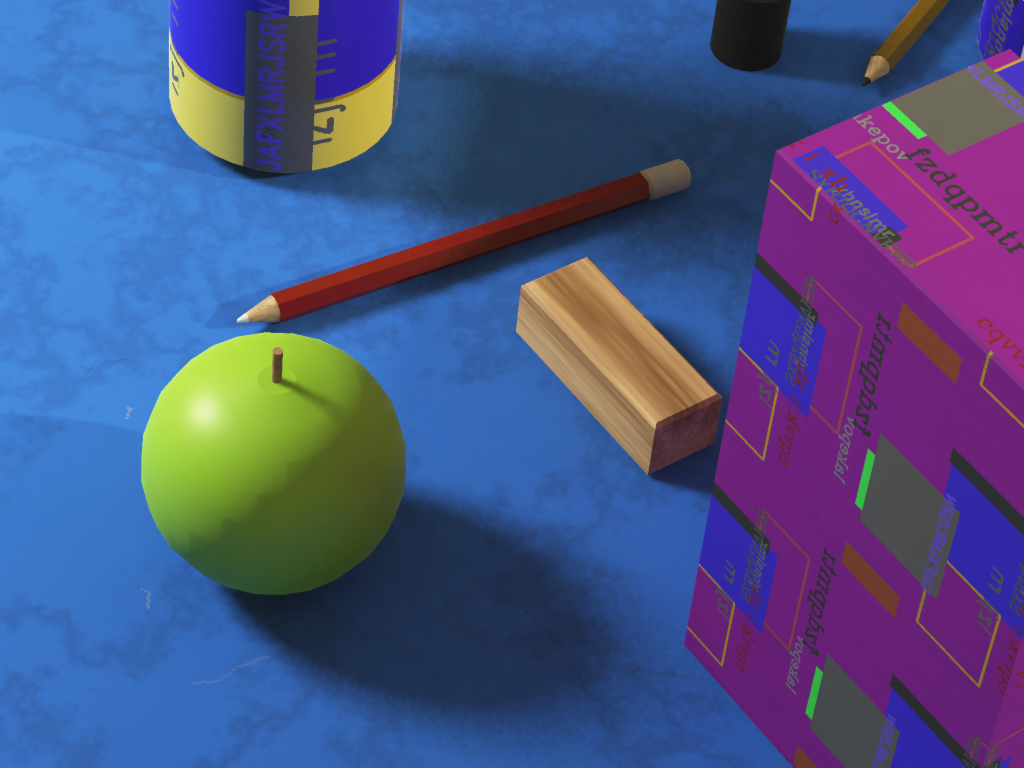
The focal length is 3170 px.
Measured from the camera, the cap @ (749, 33) is 94 centimeters away.
Looking through the camera, the block @ (618, 365) is about 84 centimeters away.
From where the picture was taken, the pencil @ (470, 243) is about 88 centimeters away.
The surface at (867, 199) is at a depth of 67 centimeters.
